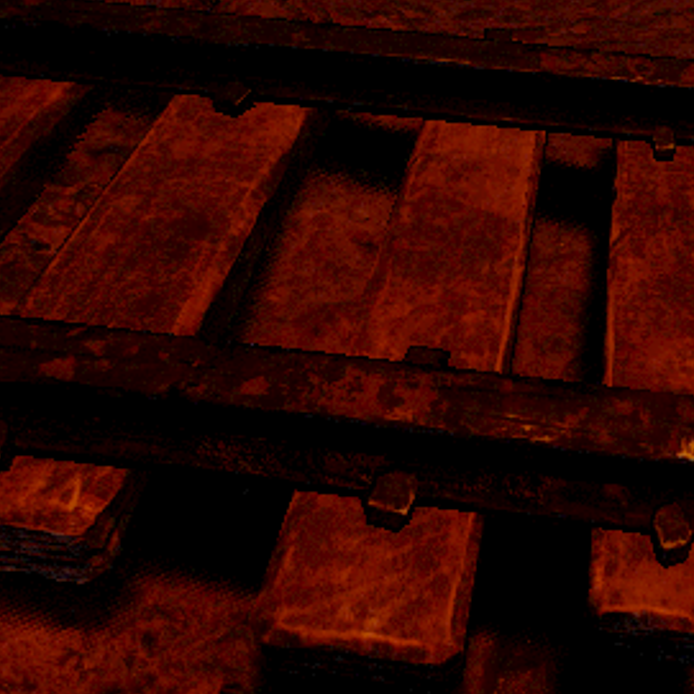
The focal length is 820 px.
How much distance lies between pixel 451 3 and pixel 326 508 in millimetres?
1616

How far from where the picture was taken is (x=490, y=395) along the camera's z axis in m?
0.87

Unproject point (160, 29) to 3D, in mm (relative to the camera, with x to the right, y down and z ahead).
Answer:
(-295, -537, 1448)

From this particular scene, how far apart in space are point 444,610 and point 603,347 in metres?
0.41

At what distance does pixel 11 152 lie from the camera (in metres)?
1.42

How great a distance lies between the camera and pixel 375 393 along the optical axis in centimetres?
89

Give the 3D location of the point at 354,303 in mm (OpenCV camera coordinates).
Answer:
(27, -76, 1407)

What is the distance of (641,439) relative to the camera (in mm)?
808

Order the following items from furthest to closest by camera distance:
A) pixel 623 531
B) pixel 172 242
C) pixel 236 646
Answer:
1. pixel 172 242
2. pixel 236 646
3. pixel 623 531

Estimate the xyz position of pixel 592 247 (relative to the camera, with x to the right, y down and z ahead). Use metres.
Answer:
(0.46, -0.18, 1.44)

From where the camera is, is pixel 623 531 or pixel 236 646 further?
pixel 236 646

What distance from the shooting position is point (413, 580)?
85 cm

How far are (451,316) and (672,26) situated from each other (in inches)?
51.6

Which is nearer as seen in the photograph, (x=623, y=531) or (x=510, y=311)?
(x=623, y=531)

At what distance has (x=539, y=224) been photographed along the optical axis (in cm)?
148

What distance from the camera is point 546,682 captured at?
3.30ft

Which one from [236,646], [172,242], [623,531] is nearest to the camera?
[623,531]

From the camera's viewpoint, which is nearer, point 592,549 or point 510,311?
point 592,549

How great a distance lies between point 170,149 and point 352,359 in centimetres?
62

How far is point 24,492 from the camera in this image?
0.98m

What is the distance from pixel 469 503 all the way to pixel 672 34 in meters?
1.54

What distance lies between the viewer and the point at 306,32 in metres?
1.41

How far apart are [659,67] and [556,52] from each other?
6.8 inches
